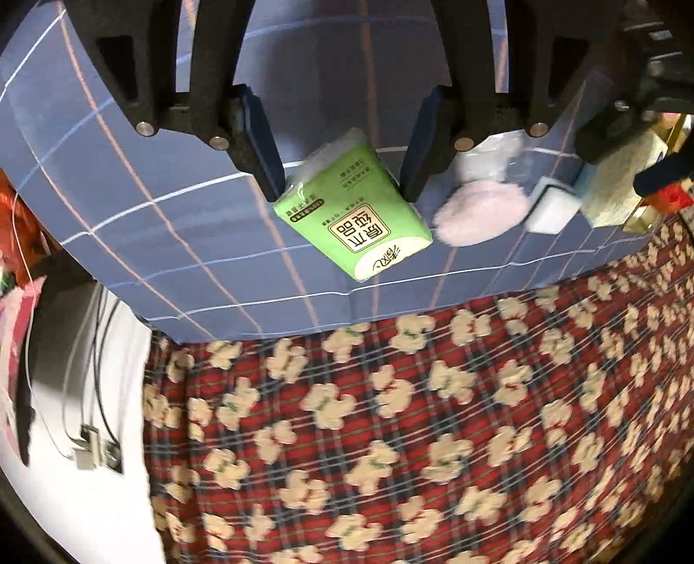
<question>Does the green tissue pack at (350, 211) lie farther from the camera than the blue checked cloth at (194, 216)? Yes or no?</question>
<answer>no</answer>
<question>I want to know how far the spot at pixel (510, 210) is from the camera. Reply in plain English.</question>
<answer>The spot at pixel (510, 210) is at a depth of 0.175 meters.</answer>
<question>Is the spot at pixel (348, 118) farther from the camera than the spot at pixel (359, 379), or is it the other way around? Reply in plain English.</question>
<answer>Between the spot at pixel (348, 118) and the spot at pixel (359, 379), the more distant from the lens is the spot at pixel (359, 379).</answer>
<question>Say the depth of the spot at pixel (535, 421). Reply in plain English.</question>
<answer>From the lens, the spot at pixel (535, 421) is about 0.266 meters away.</answer>
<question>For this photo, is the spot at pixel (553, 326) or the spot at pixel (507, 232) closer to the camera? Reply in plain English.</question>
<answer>Comparing the spot at pixel (553, 326) and the spot at pixel (507, 232), the smaller distance from the camera belongs to the spot at pixel (507, 232).</answer>
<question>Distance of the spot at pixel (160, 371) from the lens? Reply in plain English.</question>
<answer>Looking through the camera, the spot at pixel (160, 371) is about 0.357 meters away.</answer>
